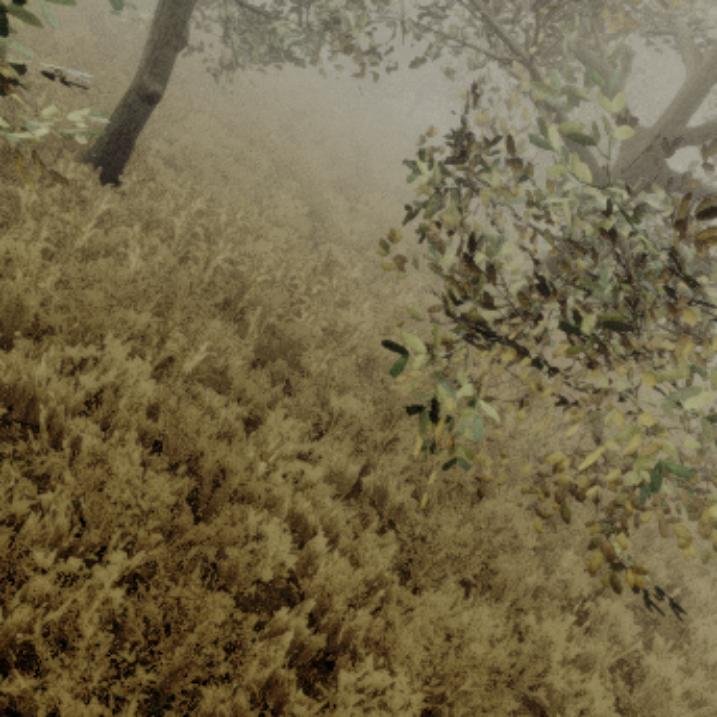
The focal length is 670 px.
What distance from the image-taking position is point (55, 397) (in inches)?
188

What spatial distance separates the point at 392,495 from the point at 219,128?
9.60 m

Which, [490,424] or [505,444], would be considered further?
[490,424]

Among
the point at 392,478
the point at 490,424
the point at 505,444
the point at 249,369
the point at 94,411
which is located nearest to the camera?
the point at 94,411

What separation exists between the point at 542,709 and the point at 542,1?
7139 mm

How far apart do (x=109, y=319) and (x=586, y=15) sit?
6.50m

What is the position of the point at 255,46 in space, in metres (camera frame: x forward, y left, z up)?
(11.43, 1.78, 5.45)

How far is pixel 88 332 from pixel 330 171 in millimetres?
10858

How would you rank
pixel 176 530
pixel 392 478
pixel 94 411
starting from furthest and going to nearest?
pixel 392 478, pixel 94 411, pixel 176 530

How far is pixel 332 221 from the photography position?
1093 cm

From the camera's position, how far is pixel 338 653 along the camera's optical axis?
4452mm

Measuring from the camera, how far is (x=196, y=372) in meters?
6.23

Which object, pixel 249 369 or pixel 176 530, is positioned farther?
pixel 249 369

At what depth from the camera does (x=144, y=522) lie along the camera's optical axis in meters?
4.22

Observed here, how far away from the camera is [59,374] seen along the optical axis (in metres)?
5.09

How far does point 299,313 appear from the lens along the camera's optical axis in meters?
7.72

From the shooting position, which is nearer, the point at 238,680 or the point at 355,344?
the point at 238,680

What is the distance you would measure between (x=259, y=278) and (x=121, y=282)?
75.9 inches

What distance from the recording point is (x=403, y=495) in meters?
5.96

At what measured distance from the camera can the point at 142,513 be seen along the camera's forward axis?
4.33 m

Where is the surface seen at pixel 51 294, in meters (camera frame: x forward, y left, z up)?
(5.28, 2.37, 0.51)

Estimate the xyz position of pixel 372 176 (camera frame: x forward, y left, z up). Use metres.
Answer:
(17.21, -0.39, 4.81)

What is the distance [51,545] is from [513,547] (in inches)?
153
